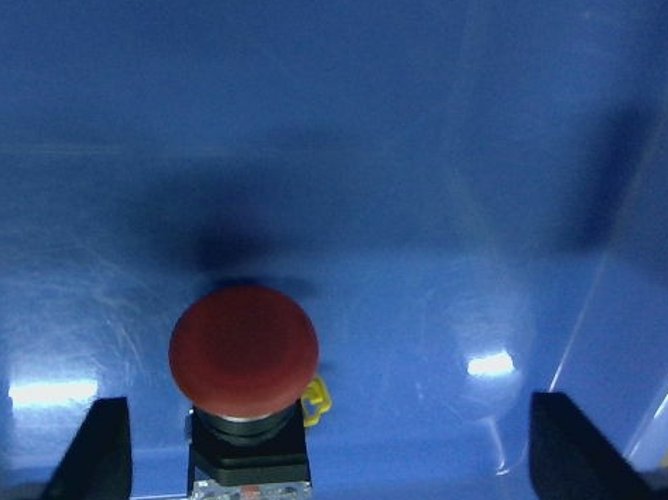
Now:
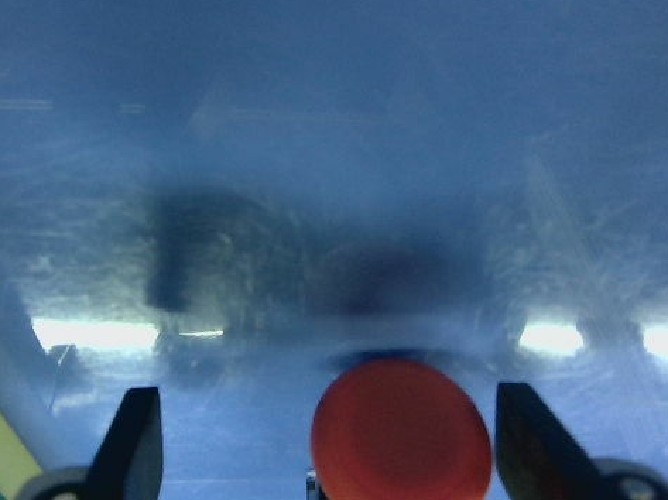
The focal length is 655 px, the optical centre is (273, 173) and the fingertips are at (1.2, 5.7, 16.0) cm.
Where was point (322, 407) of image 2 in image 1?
[181, 322]
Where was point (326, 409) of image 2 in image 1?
[184, 324]
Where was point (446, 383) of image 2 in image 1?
[286, 301]
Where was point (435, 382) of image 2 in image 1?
[279, 299]
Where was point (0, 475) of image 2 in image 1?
out of view
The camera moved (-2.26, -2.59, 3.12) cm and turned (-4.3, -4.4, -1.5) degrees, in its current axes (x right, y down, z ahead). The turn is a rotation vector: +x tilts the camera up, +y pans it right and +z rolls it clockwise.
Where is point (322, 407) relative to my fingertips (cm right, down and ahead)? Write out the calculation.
Match in image 1: (181, 322)
Lens distortion: small
With the camera's turn undone = (181, 322) rotated by (4.3, 4.4, 1.5) degrees = (230, 268)
Disparity in y = 268 − 407 = -139 px
Pixels from centre = 268 − 173 = 95 px
Depth = (focal length × move down − pixels from centre × move ahead) / disparity = (655 × (-2.59) − 95 × 3.12) / (-139) = (-1696.45 − 296.4) / (-139) = -1992.85 / (-139) = 14.3 cm
Right of the camera = (x − centre x) × depth / focal length = (322 − 273) × 14.3 / 655 = 1.1 cm
Down from the camera = (y − centre y) × depth / focal length = (407 − 173) × 14.3 / 655 = 5.1 cm
Offset = (right, down, depth) − fingertips = (1.1, 5.1, 14.3) − (1.2, 5.7, 16.0) = (-0.1, -0.6, -1.7) cm
Would the fingertips close on that exact spot? yes
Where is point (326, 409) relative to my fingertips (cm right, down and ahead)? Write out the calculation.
Match in image 1: (184, 324)
Lens distortion: small
With the camera's turn undone = (184, 324) rotated by (4.3, 4.4, 1.5) degrees = (233, 270)
Disparity in y = 270 − 409 = -139 px
Pixels from centre = 270 − 173 = 97 px
Depth = (focal length × move down − pixels from centre × move ahead) / disparity = (655 × (-2.59) − 97 × 3.12) / (-139) = (-1696.45 − 302.64) / (-139) = -1999.09 / (-139) = 14.4 cm
Right of the camera = (x − centre x) × depth / focal length = (326 − 273) × 14.4 / 655 = 1.2 cm
Down from the camera = (y − centre y) × depth / focal length = (409 − 173) × 14.4 / 655 = 5.2 cm
Offset = (right, down, depth) − fingertips = (1.2, 5.2, 14.4) − (1.2, 5.7, 16.0) = (0.0, -0.5, -1.6) cm
Would the fingertips close on that exact spot? yes
